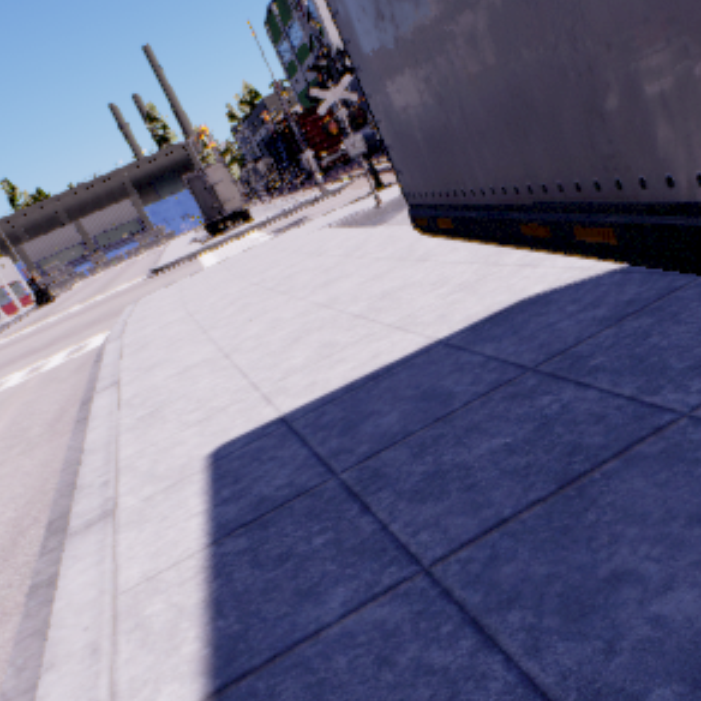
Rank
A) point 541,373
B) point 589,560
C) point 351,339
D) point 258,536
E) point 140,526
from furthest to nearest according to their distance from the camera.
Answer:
1. point 351,339
2. point 140,526
3. point 541,373
4. point 258,536
5. point 589,560

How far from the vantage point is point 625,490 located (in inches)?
104

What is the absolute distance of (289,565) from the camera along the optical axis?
131 inches

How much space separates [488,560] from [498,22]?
5.42ft

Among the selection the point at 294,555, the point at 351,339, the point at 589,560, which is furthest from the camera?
the point at 351,339

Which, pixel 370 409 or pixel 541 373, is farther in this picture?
pixel 370 409

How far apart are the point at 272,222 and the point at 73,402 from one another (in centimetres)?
2784

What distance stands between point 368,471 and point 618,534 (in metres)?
1.73

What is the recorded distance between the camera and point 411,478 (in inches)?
142

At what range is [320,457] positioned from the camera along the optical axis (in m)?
4.48

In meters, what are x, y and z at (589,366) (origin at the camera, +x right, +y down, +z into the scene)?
(1.26, 0.09, 3.97)

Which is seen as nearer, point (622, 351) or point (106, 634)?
point (106, 634)

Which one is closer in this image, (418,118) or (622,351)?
(418,118)

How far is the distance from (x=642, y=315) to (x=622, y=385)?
95 cm

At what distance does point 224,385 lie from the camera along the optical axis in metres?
7.56

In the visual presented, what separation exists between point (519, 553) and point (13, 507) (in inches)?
258

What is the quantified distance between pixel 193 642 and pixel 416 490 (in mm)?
1150

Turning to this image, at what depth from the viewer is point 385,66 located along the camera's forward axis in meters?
3.57

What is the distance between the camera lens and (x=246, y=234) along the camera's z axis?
130 ft

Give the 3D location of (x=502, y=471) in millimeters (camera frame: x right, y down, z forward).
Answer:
(664, 534, 3255)

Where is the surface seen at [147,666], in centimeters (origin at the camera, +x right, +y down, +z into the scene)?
(-81, 127, 304)

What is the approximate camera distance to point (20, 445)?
11036mm

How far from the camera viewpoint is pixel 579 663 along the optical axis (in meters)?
1.92
